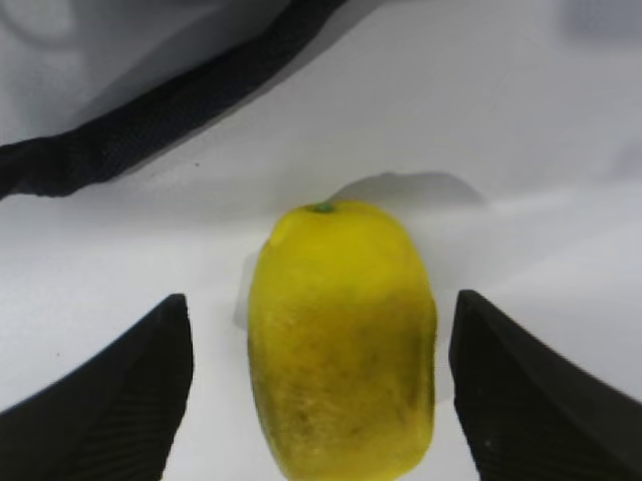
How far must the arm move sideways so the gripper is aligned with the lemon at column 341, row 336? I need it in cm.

0.5 centimeters right

